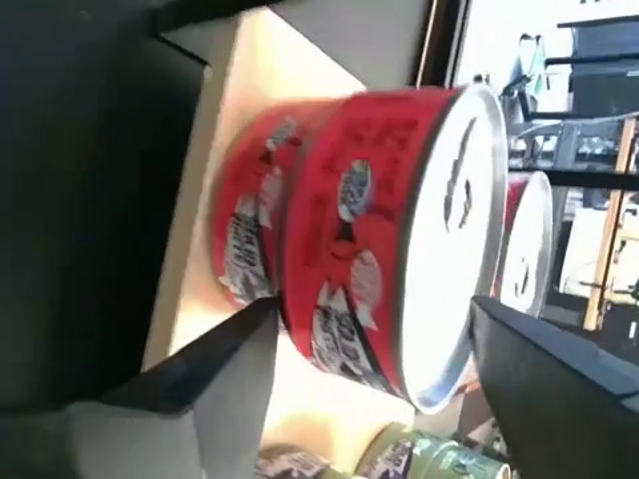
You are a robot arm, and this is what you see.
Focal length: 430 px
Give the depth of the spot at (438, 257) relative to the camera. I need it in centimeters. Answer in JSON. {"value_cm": 10.7}
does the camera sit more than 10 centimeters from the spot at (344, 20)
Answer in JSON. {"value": true}
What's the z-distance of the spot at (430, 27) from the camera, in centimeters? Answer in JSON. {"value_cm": 30.9}
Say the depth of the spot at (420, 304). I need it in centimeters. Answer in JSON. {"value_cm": 10.1}
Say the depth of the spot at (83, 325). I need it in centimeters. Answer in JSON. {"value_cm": 14.8}
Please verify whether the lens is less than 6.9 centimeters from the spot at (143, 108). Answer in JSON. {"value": false}
